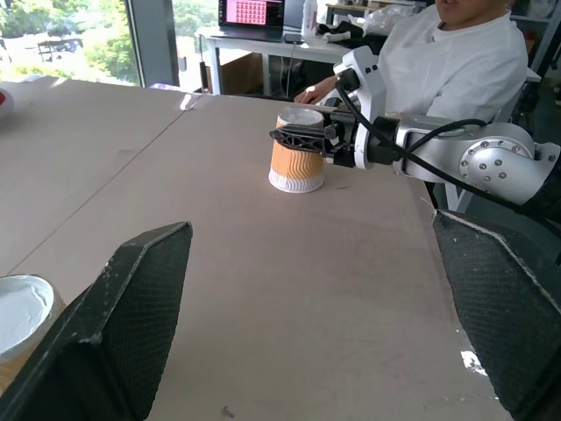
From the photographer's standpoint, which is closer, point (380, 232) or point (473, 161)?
point (473, 161)

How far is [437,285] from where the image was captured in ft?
1.014

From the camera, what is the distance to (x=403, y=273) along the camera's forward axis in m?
0.320

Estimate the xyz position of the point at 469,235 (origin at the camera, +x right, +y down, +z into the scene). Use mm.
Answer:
(44, 6, 81)

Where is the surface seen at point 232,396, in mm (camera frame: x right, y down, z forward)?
(-32, 120, 218)

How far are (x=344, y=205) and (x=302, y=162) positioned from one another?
0.227ft

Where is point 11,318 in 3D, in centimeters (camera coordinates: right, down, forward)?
(-13.0, 5.3, 16.2)

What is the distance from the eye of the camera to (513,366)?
2.56 inches

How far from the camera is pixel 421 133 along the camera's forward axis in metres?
0.310

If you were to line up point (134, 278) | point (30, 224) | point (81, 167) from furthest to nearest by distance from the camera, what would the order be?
point (81, 167) → point (30, 224) → point (134, 278)

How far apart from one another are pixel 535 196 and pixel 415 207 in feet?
0.450

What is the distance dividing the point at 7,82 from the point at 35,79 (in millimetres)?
48

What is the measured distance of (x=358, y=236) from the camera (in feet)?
1.181

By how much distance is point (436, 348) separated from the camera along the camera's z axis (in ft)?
0.842

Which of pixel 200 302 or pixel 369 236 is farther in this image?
pixel 369 236

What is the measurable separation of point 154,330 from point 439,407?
0.222m

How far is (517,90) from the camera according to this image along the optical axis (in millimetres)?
809

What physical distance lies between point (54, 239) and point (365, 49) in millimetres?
342

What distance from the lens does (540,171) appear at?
27.6 cm

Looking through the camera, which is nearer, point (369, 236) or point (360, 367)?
point (360, 367)

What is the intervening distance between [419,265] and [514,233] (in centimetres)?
27.6

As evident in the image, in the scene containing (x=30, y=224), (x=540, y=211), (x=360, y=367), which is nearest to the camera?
(x=360, y=367)

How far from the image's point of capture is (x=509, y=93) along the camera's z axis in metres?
0.807
